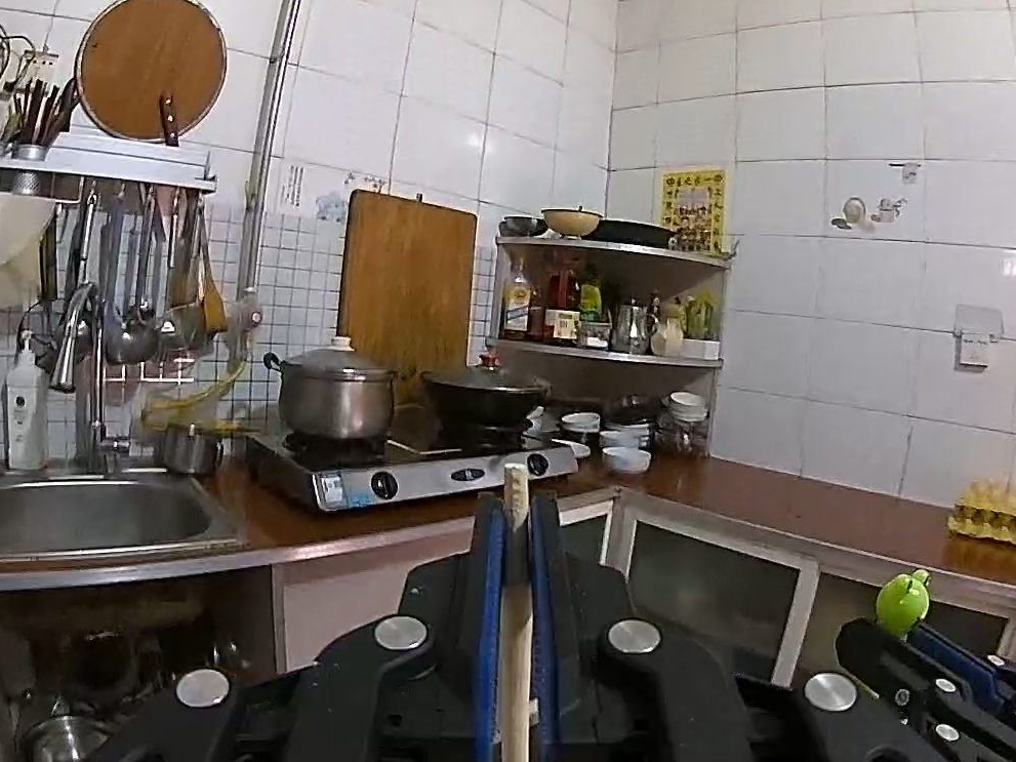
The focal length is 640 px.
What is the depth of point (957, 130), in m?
1.430
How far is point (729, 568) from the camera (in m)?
1.364
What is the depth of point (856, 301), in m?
1.687
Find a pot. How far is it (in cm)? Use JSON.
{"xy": [335, 395], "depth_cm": 122.0}
